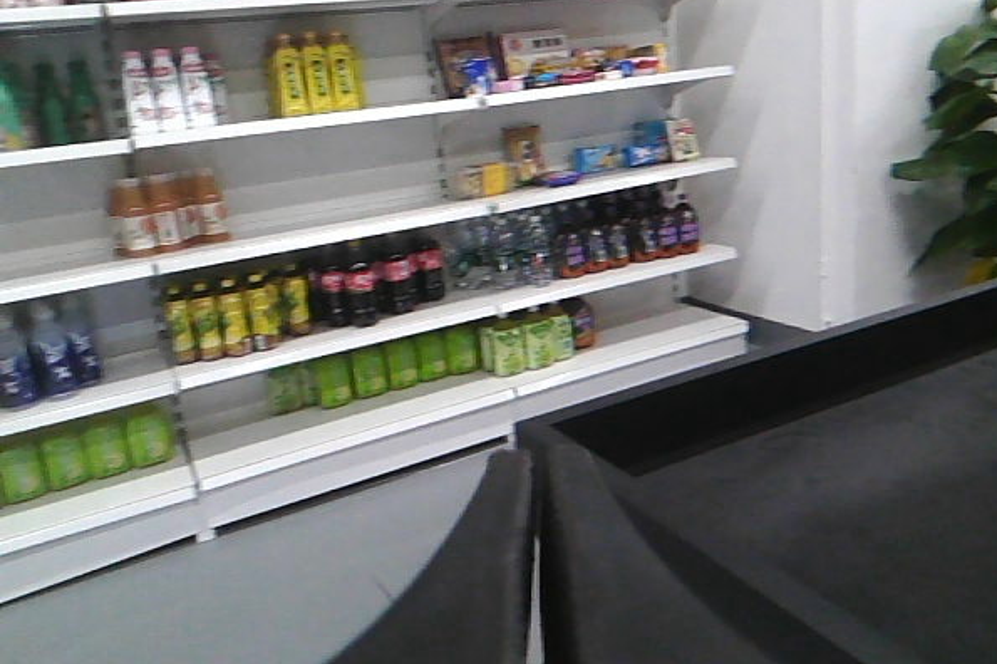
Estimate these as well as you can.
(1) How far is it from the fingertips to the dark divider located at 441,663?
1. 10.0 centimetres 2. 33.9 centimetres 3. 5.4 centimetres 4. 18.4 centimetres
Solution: 3. 5.4 centimetres
